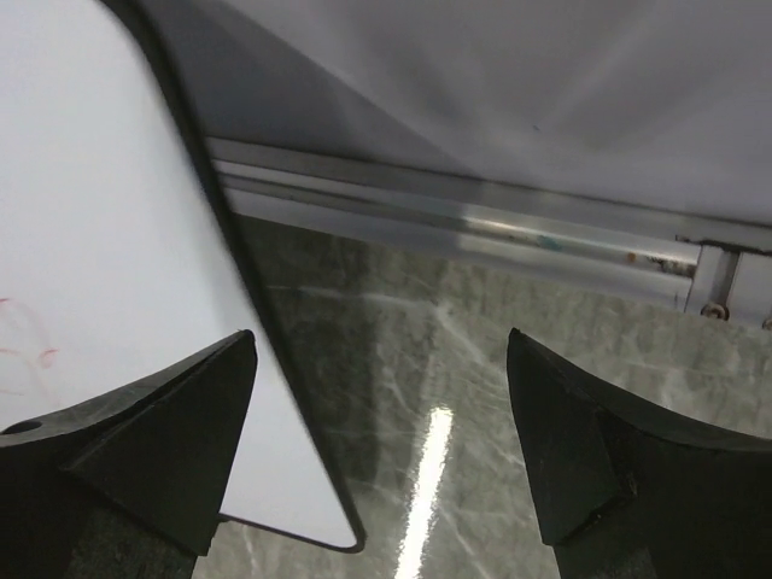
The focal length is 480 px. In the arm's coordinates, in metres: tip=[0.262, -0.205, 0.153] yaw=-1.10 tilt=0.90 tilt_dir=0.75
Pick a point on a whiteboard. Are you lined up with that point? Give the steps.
Whiteboard: pixel (122, 282)
Spot straight below the gripper: (467, 312)
Gap right in the image ~ -0.108 m
Gap up in the image ~ 0.020 m
Image right, in the arm's axes = (cos(yaw), sin(yaw)) = (cos(-1.10), sin(-1.10)) = (0.454, -0.891)
Image up, in the arm's axes = (-sin(yaw), cos(yaw)) = (0.891, 0.454)
Move = gap right * image right + gap up * image up = -0.108 * (0.454, -0.891) + 0.020 * (0.891, 0.454) = (-0.031, 0.105) m
Target = tip + move = (0.262, -0.205) + (-0.031, 0.105) = (0.231, -0.100) m
Length of the move = sqrt((-0.031)**2 + 0.105**2) = 0.109 m
Lined up (within 0.02 m)? 0.109 >= 0.02, so no
